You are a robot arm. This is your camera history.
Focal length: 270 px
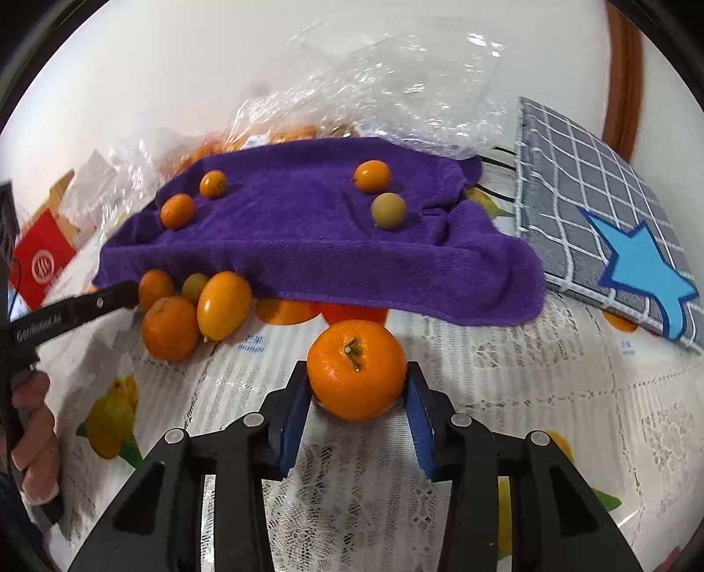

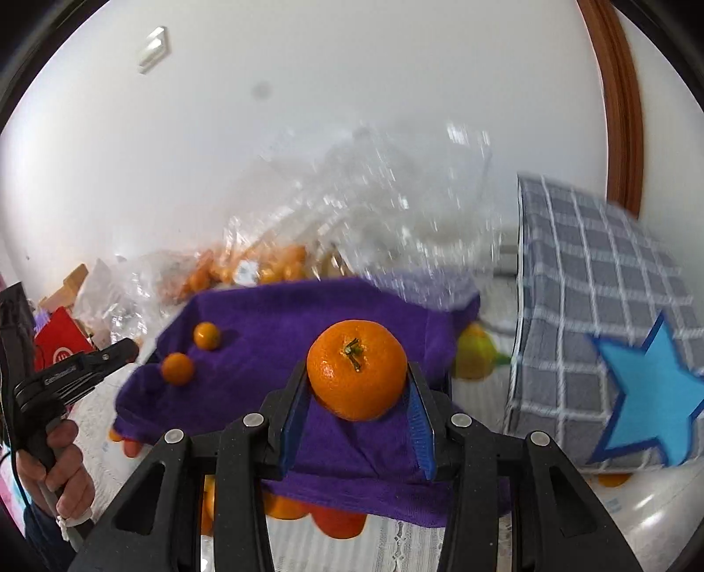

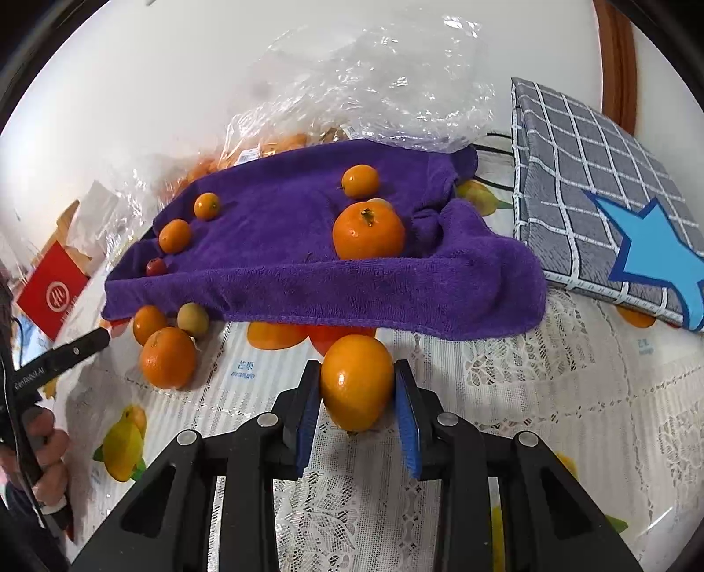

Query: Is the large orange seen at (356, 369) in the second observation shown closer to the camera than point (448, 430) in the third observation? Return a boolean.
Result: false
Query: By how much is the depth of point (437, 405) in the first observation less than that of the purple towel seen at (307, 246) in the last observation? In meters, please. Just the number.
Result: 0.119
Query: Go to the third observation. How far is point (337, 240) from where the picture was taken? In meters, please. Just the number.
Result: 0.152
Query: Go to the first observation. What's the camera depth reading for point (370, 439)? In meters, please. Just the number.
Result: 0.109
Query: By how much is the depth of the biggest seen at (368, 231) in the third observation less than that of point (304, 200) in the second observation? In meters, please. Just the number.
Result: 0.233
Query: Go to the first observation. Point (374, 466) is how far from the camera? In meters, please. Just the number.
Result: 0.100
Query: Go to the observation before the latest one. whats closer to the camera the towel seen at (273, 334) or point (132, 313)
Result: towel seen at (273, 334)
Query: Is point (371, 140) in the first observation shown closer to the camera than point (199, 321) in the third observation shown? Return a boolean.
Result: false
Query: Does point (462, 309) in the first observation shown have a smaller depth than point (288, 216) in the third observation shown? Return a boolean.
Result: true
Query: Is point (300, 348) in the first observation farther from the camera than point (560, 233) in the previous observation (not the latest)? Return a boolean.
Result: false
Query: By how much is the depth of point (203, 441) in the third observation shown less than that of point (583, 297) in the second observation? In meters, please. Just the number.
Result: 0.119
